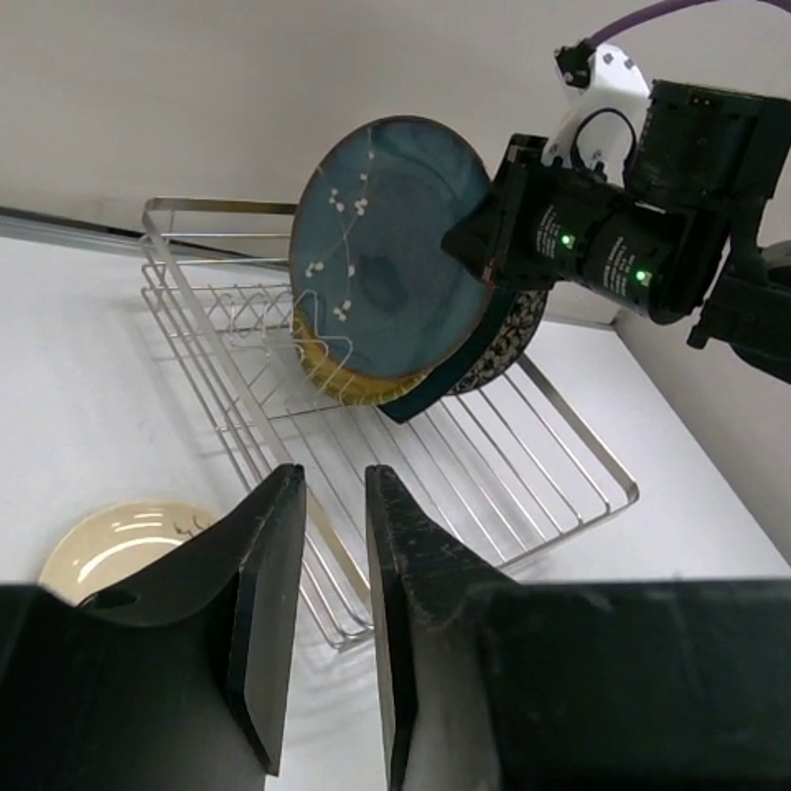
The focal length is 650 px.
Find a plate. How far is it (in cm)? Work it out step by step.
Position in the image: (388, 304)
Edges: (385, 119), (397, 397)
Size in the image = sqrt((397 - 385)^2 + (397 - 119)^2) = 278 px
Real size ≈ 22.8 cm
Distance from the camera = focal length * real size / size in the image = 650 * 22.8 / 278 = 53.3 cm
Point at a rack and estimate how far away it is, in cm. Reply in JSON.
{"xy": [505, 465], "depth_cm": 67.8}
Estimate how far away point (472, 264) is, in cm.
47.0
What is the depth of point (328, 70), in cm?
61.7
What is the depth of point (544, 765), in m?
0.030
